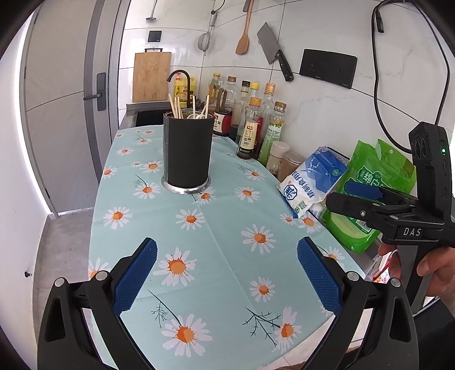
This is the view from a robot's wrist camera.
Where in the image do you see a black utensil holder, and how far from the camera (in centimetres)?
(x=187, y=154), 33 centimetres

